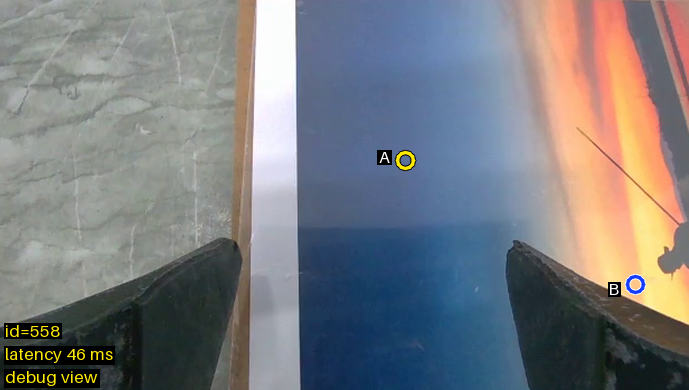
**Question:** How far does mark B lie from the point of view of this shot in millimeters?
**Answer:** 172 mm.

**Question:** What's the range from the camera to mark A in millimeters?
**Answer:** 189 mm.

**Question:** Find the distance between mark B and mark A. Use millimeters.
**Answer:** 99 mm.

